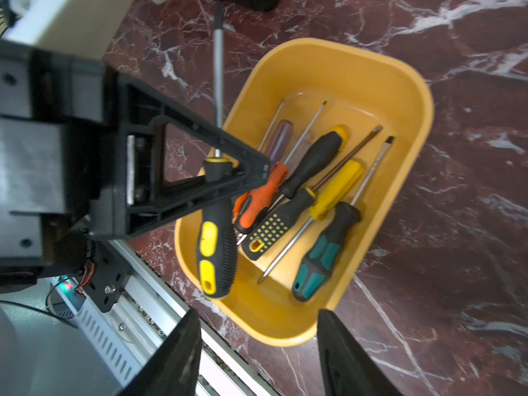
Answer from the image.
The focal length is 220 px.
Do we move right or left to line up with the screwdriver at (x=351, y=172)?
Right.

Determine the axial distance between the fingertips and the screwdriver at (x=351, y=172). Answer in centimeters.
14.6 cm more.

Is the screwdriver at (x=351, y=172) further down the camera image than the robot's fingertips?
No.

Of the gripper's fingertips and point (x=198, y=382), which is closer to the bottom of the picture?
Point (x=198, y=382) is nearer the bottom of the picture than the gripper's fingertips.

